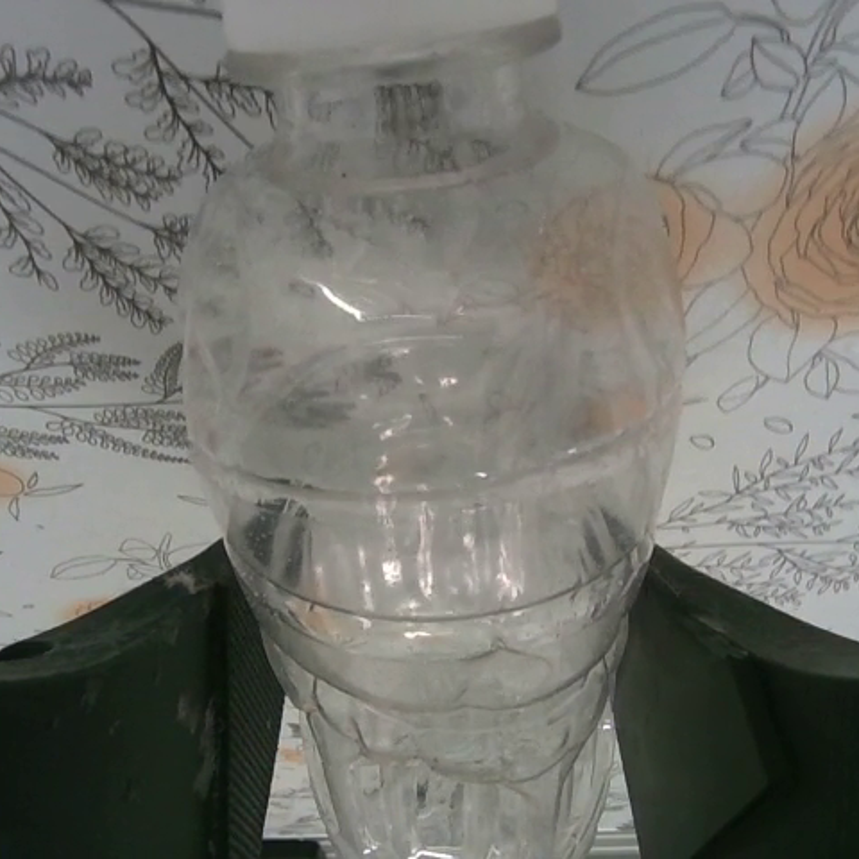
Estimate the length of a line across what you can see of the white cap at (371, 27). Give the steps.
True span ≈ 3.5 cm
Edges: (224, 27), (501, 27)
Apparent span = 501 - 224 = 277 px
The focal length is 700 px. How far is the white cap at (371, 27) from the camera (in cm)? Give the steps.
Depth = focal length * true span / apparent span = 700 * 3.5 / 277 = 8.8 cm
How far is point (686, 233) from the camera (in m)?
0.112
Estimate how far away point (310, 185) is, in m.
0.096
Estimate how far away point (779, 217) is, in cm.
11.0
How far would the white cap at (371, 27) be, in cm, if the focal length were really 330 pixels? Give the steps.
Depth = focal length * true span / apparent span = 330 * 3.5 / 277 = 4.2 cm
